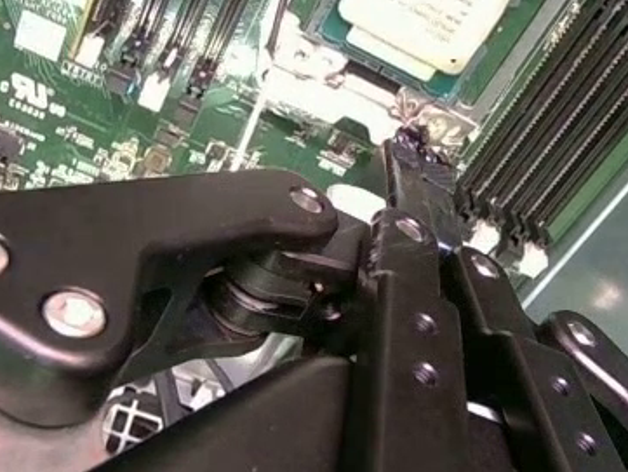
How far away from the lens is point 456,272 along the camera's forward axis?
125mm

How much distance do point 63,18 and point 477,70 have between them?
0.412ft

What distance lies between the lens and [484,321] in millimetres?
110

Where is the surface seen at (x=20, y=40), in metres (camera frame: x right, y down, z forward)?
(-0.089, -0.059, 0.211)

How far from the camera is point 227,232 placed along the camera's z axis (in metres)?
0.098

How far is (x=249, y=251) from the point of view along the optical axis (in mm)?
106

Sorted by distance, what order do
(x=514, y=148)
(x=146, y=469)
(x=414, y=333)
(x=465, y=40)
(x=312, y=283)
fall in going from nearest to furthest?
(x=146, y=469)
(x=414, y=333)
(x=312, y=283)
(x=465, y=40)
(x=514, y=148)

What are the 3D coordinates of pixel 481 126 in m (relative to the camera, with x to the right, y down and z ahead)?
(0.054, -0.036, 0.220)

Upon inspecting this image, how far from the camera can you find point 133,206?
92mm

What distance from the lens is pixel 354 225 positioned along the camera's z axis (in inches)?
5.16

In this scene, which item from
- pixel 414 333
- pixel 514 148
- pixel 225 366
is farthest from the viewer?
pixel 225 366

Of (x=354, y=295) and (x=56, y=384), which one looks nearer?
(x=56, y=384)

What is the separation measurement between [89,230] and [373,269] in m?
0.043

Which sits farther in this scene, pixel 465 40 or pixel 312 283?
pixel 465 40

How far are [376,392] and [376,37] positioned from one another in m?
0.144

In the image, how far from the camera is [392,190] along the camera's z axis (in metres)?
0.145

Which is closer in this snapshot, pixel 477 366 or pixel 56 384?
pixel 56 384

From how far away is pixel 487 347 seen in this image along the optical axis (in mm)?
104

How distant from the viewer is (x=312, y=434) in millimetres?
76

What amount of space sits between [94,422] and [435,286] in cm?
5.5

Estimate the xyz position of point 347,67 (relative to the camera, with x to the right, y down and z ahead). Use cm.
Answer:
(1.0, -5.1, 20.7)

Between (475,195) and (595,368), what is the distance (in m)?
0.125

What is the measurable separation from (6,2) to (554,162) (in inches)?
6.97
